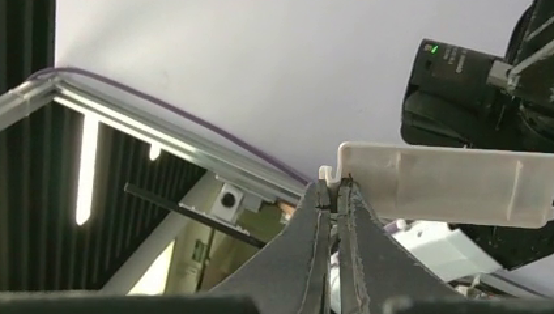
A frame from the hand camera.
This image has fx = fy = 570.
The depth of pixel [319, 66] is 0.8 metres.
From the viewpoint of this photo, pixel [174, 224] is 5.0 metres away.
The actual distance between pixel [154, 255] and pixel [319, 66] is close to 4.2 metres.
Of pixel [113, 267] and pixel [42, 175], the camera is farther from pixel [113, 267].
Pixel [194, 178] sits 4.4 metres from the camera.
